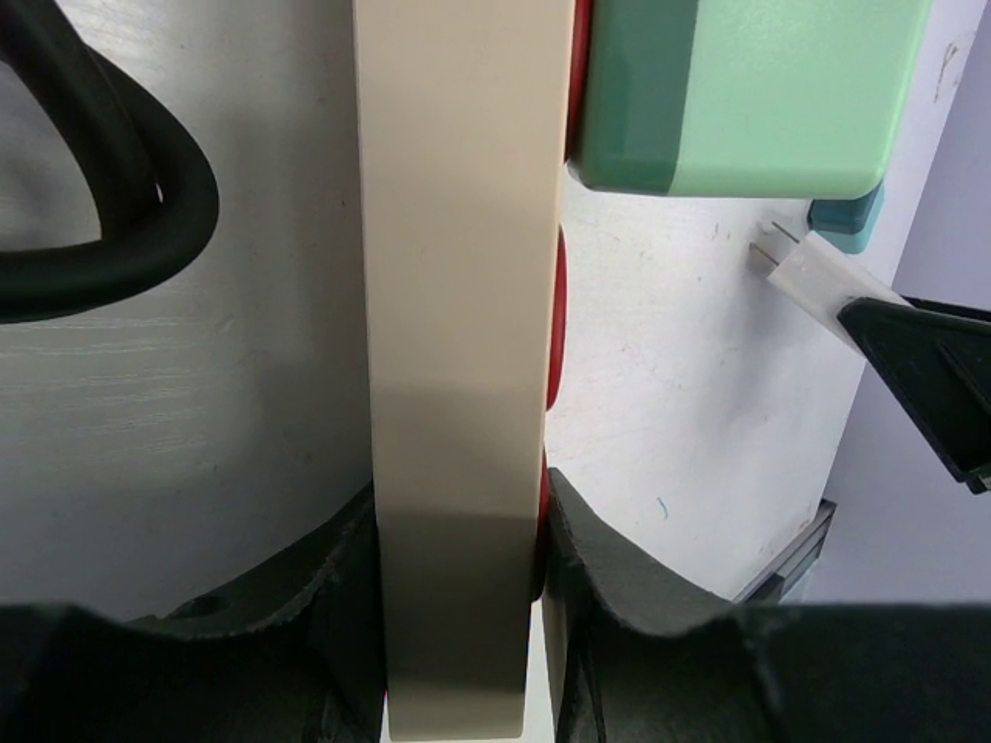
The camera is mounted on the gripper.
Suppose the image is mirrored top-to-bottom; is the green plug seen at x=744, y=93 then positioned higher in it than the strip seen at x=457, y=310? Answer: No.
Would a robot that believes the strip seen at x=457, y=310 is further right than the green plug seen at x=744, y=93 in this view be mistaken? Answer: Yes.
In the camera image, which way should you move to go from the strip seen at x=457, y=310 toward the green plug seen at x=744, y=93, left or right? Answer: Right.
